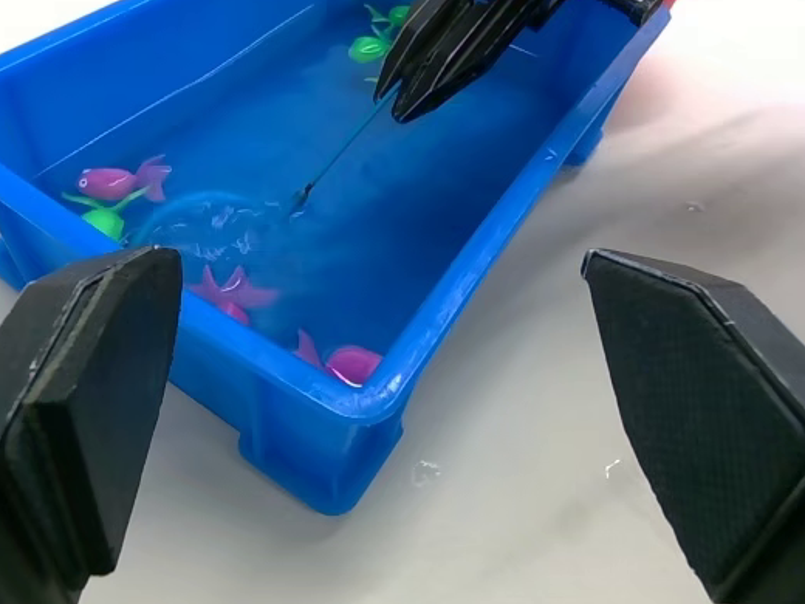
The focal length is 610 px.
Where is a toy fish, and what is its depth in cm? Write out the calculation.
Location: (106, 183)
Endpoints: (83, 193), (166, 177)
Span in the image = √((166 − 83)² + (193 − 177)²) = 85 px
Real span ≈ 3.5 cm
Distance from the camera = focal length × real span ÷ span in the image = 610 × 3.5 ÷ 85 = 25.1 cm
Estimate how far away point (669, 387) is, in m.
0.077
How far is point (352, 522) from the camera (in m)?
0.206
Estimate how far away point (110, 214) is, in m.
0.246
